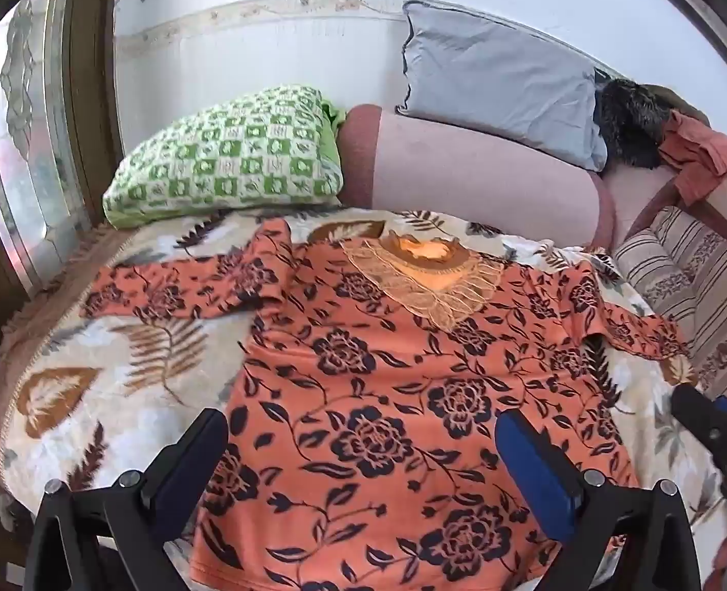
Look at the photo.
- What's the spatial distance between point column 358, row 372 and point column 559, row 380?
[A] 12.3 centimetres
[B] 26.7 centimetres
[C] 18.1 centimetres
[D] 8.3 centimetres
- [B]
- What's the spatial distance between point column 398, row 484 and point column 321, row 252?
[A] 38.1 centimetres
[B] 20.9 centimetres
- [A]
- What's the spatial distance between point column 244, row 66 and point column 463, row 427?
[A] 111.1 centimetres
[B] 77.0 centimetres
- [A]
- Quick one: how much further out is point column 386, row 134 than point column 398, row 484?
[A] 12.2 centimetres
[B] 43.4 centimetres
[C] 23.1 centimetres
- [B]
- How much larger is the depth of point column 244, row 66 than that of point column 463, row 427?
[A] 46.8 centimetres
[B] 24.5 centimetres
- [A]
